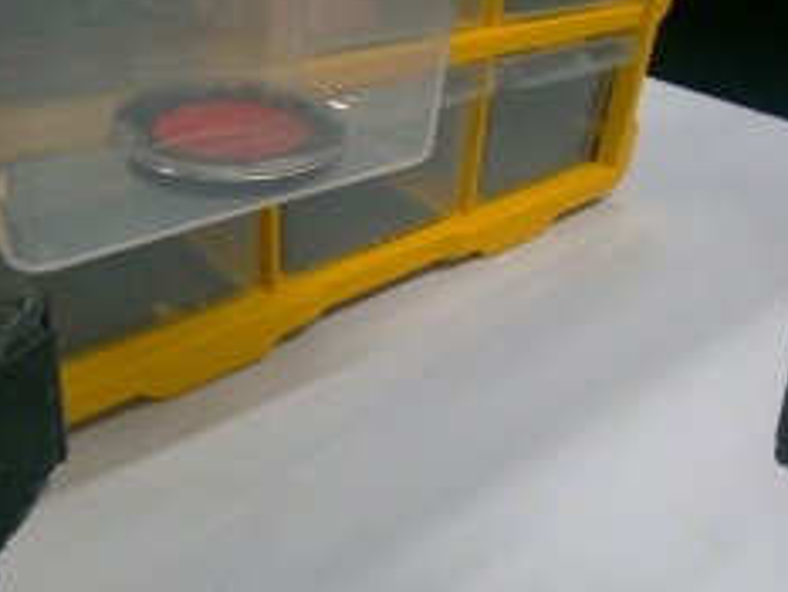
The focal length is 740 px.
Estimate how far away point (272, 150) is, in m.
0.17
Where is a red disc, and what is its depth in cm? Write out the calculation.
Location: (214, 130)
Opposite edges: (229, 103), (229, 160)
Apparent size = 160 − 103 = 57 px
Physical size ≈ 1.3 cm
Depth = focal length × physical size / apparent size = 740 × 1.3 / 57 = 16.9 cm
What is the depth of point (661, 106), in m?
0.62
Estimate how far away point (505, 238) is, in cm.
40.0
